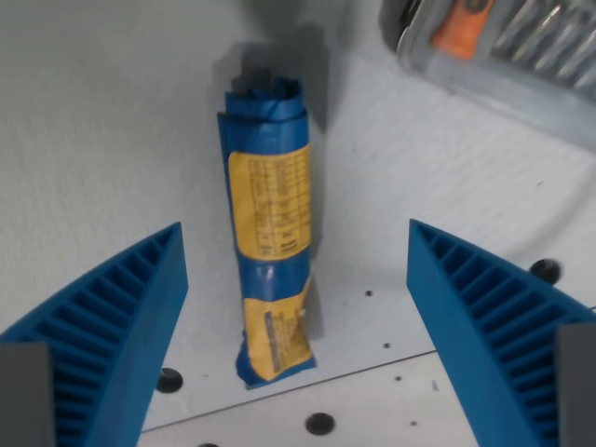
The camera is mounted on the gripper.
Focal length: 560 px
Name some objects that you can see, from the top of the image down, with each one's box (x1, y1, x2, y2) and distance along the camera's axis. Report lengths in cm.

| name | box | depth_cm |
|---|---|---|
| clear plastic case | [398, 0, 596, 148] | 22.9 |
| blue and yellow wrapper | [218, 79, 316, 387] | 22.3 |

